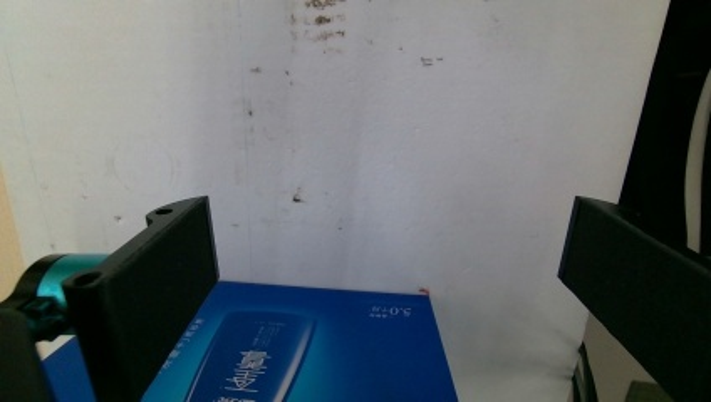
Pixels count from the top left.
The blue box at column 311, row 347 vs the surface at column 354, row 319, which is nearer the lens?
the blue box at column 311, row 347

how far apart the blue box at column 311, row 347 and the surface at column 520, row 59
25.0 cm

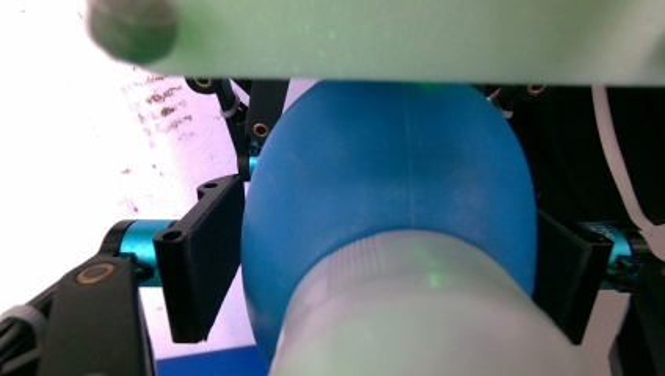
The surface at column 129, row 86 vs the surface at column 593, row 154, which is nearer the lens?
the surface at column 129, row 86

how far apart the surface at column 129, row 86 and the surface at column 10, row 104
9.4 cm

